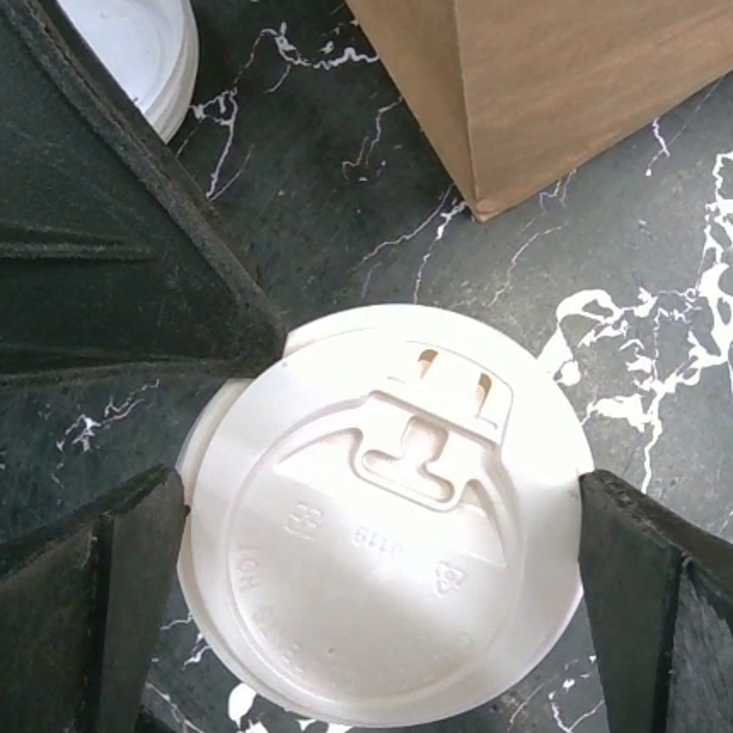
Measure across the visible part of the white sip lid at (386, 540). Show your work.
Physical size: about 8.4 cm
Opposite edges: (386, 305), (386, 725)
Apparent size = 725 - 305 = 420 px
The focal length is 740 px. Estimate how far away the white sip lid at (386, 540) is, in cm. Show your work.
Distance = focal length * physical size / apparent size = 740 * 8.4 / 420 = 14.8 cm
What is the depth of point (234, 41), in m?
0.263
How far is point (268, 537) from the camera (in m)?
0.145
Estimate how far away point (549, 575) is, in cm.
14.5
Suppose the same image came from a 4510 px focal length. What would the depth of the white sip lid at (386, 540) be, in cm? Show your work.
Distance = focal length * physical size / apparent size = 4510 * 8.4 / 420 = 90.2 cm
